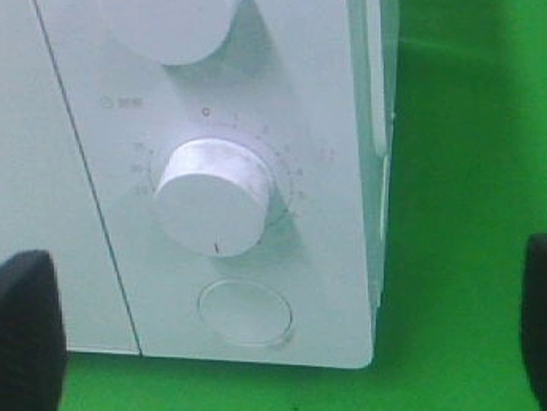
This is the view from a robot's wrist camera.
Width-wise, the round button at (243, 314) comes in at 0.035m.
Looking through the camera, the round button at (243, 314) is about 0.289m away.
